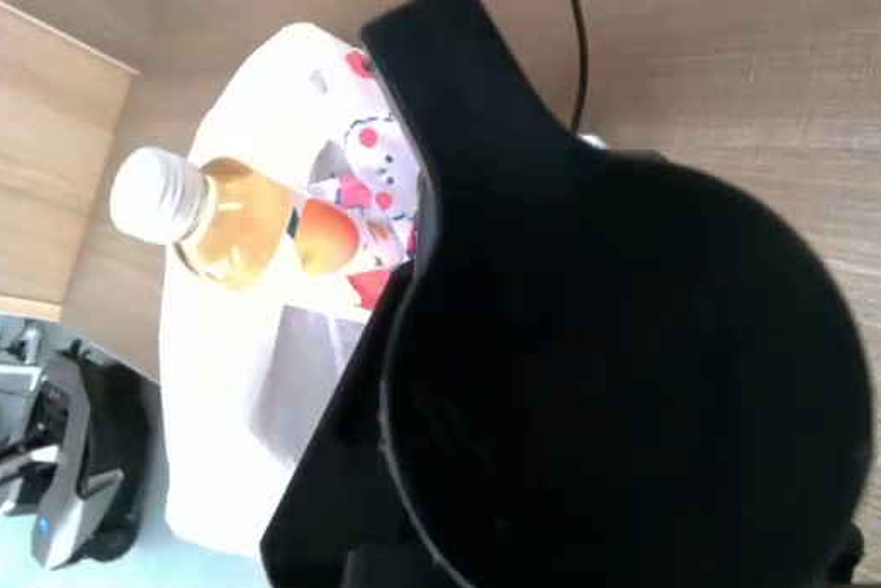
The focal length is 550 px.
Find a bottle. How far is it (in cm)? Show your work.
Position in the image: (216, 211)
Edges: (115, 178), (357, 273)
Apparent size = √((357 - 115)² + (273 - 178)²) = 260 px
True size ≈ 12.2 cm
Depth = focal length · true size / apparent size = 550 · 12.2 / 260 = 25.8 cm
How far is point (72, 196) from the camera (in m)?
0.666
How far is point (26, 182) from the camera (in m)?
0.629
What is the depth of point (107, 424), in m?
1.599
